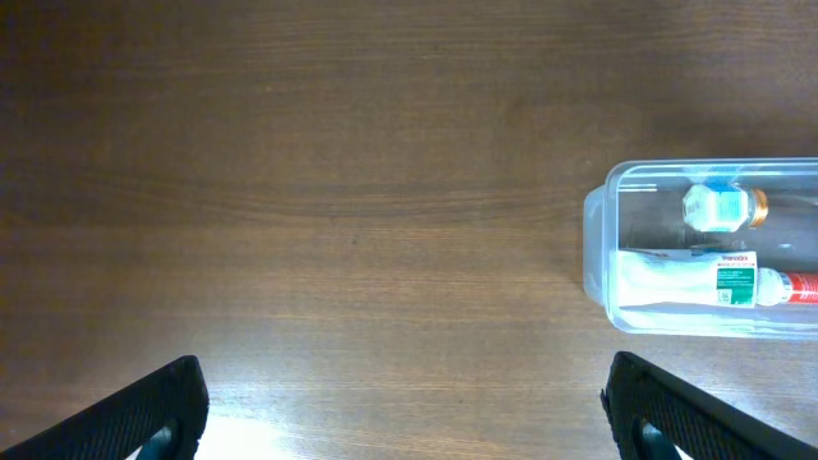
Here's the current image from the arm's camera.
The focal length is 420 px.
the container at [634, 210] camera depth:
16.2 in.
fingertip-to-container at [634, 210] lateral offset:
Right: 8.8 in.
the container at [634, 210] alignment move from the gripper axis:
Right: 8.8 in, down: 3.6 in.
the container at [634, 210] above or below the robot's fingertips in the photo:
Above.
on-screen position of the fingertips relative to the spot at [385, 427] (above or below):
Above.
